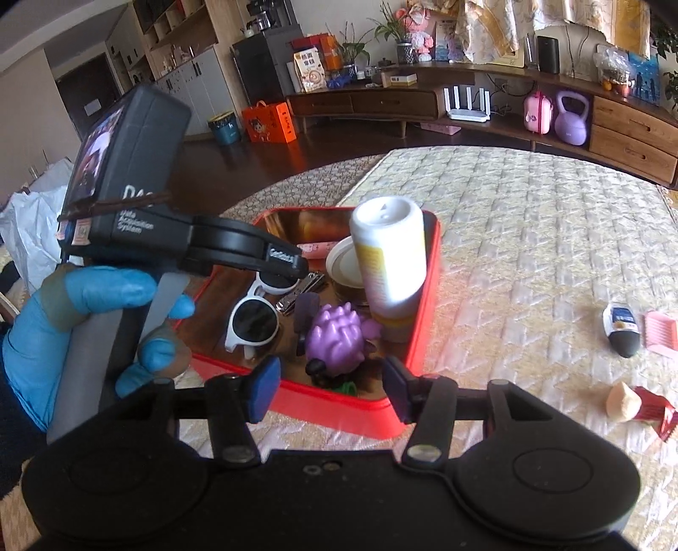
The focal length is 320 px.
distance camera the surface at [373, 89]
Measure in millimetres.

1565

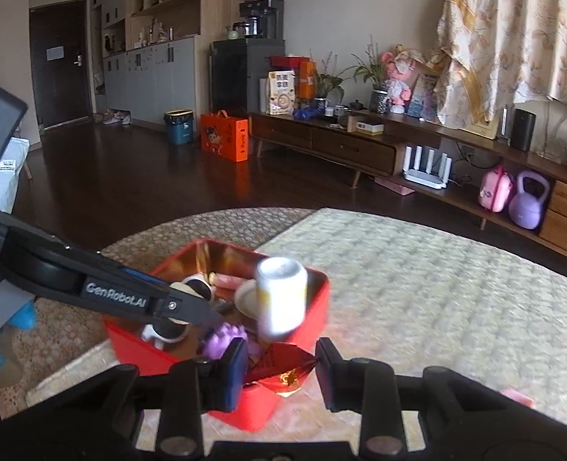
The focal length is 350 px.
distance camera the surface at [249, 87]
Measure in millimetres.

2335

